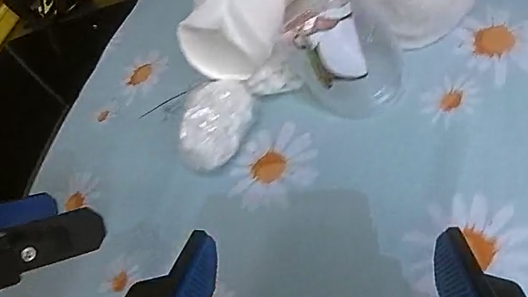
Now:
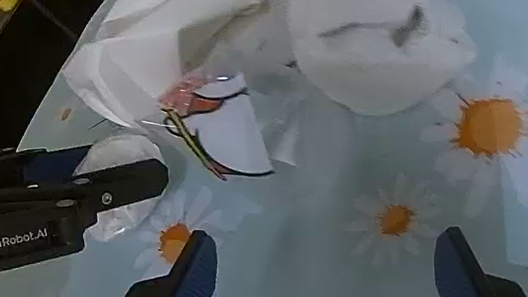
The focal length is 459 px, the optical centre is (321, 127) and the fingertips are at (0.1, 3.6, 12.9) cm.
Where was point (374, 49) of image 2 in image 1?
out of view
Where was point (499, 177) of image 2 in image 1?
[508, 65]
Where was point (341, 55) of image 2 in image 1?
out of view
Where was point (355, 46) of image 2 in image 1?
out of view
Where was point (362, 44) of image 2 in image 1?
out of view
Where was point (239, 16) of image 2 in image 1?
out of view
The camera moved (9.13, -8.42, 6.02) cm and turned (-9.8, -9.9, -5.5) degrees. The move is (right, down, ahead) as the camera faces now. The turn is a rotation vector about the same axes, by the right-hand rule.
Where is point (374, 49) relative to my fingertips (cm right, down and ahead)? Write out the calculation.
Same point in image 1: out of view, so can't triangulate
Estimated depth ~ 15.6 cm
Right of the camera = (x - centre x) * depth / focal length = (374 - 321) * 15.6 / 459 = 1.8 cm
Down from the camera = (y - centre y) * depth / focal length = (49 - 127) * 15.6 / 459 = -2.7 cm
From the fingertips = (right, down, depth) - fingertips = (1.8, -2.7, 15.6) - (0.1, 3.6, 12.9) = (1.7, -6.3, 2.7) cm
Would closing now pinch that exact spot? no
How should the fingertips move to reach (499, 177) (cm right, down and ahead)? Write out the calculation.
Same point in image 1: (508, 65)
Lens distortion: significant, but it mostly cancels in the depth
With the camera's turn undone = (508, 65) rotated by (9.8, 9.9, 5.5) degrees = (628, -3)
Shift in y = -3 - 177 = -180 px
Pixels from centre = -3 - 127 = -130 px
Depth = (focal length * move down - pixels from centre * move ahead) / shift = (459 * (-8.42) - (-130) * 6.02) / (-180) = (-3864.78 - (-782.6)) / (-180) = -3082.18 / (-180) = 17.1 cm
Right of the camera ~ 7.0 cm
Down from the camera ~ 2.0 cm
From the fingertips = (right, down, depth) - fingertips = (7.0, 2.0, 17.1) - (0.1, 3.6, 12.9) = (6.9, -1.6, 4.2) cm
Would closing now pinch that exact spot? no
